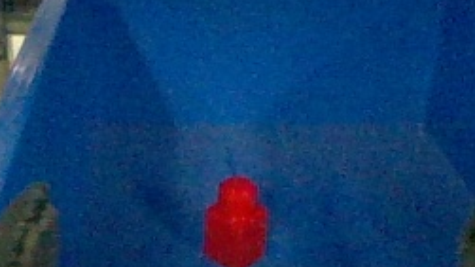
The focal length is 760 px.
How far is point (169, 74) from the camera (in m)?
0.685
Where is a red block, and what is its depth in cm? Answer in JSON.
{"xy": [235, 224], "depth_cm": 49.8}
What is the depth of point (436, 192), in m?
0.609
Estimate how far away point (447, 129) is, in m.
0.659
